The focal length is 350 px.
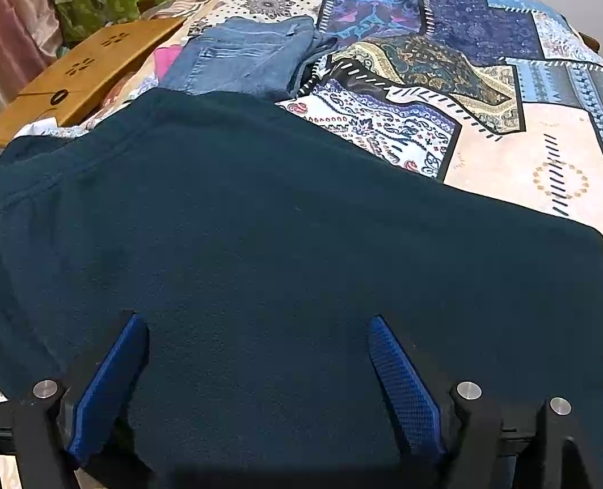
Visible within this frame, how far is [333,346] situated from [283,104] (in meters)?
0.22

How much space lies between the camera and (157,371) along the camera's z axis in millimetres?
114

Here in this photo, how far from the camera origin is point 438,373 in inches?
3.28

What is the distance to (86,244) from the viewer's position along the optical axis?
0.15 m

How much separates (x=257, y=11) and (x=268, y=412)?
2.183 ft

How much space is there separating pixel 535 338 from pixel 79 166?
0.865ft

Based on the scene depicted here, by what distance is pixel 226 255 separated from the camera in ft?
0.49

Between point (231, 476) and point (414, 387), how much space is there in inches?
2.56

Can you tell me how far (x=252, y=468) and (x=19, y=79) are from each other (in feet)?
5.90

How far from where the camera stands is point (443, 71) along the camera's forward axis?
33.2 cm

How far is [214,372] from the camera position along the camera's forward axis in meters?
0.12

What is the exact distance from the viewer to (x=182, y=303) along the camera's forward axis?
0.439ft

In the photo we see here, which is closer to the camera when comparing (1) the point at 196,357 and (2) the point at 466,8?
(1) the point at 196,357

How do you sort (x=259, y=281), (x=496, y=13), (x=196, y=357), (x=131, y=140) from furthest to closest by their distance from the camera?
(x=496, y=13)
(x=131, y=140)
(x=259, y=281)
(x=196, y=357)

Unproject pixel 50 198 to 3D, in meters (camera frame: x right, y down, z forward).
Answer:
(-0.145, -0.026, 0.165)

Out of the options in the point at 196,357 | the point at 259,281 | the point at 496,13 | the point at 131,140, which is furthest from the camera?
the point at 496,13

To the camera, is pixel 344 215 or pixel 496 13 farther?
pixel 496 13

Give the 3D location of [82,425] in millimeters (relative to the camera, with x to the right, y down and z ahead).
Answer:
(-46, 41, 58)

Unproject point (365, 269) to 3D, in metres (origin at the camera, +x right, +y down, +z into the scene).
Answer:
(0.026, 0.011, 0.144)

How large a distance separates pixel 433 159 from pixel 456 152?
0.03 meters

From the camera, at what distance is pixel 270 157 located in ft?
0.61

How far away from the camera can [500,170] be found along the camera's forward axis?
0.863 feet

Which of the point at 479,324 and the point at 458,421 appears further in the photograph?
the point at 479,324
